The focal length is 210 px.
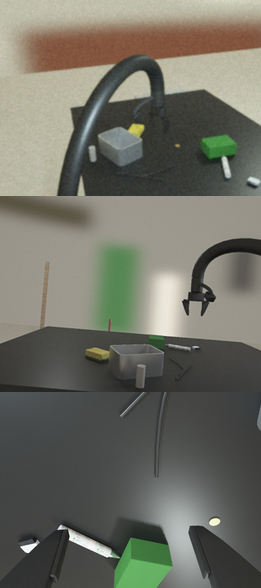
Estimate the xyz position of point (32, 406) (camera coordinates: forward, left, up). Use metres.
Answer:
(0.258, 0.121, 0.103)

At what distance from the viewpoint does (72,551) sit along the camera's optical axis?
0.434 metres

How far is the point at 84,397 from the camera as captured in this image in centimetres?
25.3

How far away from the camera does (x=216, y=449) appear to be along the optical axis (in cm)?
29.9

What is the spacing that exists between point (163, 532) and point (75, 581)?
259mm

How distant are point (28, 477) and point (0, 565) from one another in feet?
0.881

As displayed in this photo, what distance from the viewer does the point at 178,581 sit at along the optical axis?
1.663 feet

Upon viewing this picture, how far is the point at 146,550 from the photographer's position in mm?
397

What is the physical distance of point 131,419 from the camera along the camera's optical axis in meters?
0.270

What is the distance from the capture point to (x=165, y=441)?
28.9cm

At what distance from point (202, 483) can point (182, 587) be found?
1.034ft

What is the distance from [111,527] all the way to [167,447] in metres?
0.183

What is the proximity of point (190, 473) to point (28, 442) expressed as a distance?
237 mm

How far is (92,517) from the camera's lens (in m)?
0.376

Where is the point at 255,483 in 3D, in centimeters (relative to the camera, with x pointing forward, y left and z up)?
(33.6, -19.5, 0.9)

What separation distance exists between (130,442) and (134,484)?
0.237 feet

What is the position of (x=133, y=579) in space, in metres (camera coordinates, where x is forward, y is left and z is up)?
(0.412, -0.006, -0.175)

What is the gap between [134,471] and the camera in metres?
0.318
